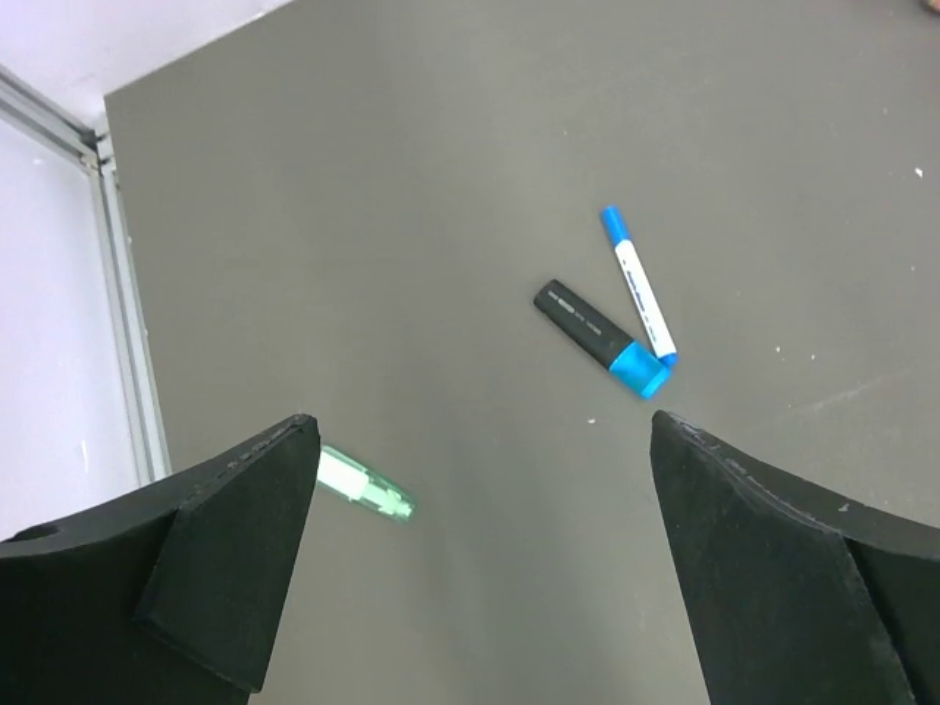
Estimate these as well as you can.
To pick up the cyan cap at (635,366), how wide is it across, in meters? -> Around 0.033 m.
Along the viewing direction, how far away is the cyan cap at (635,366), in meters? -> Around 0.375 m.
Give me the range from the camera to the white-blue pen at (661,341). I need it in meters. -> Around 0.383 m.
